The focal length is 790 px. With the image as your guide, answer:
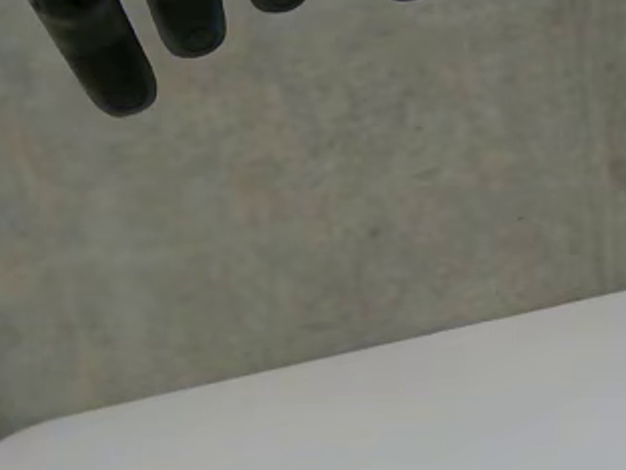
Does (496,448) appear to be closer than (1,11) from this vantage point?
Yes

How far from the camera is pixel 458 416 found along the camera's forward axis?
0.545 m

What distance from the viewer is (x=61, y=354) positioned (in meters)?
0.697

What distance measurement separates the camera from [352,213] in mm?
684

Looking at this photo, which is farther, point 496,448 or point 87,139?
point 87,139

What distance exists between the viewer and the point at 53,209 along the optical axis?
0.675 meters

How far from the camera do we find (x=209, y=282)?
2.265ft

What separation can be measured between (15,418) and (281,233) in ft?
0.907

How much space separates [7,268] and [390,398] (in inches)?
13.05

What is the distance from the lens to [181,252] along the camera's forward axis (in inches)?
26.96

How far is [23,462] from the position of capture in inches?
24.73

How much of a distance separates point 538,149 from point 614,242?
11.5cm

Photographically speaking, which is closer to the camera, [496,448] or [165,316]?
[496,448]

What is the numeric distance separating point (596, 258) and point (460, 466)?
308 mm

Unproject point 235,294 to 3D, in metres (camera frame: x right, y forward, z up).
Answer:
(-0.065, 0.694, -0.052)

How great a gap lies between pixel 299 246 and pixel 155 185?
0.127 metres

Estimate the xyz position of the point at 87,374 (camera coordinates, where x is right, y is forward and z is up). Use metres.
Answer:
(-0.191, 0.701, -0.120)

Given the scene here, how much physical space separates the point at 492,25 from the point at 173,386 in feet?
1.354

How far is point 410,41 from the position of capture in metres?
0.658

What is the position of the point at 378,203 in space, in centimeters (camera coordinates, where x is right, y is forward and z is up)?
(5.7, 68.3, 2.6)

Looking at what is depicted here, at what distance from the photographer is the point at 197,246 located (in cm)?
68.5
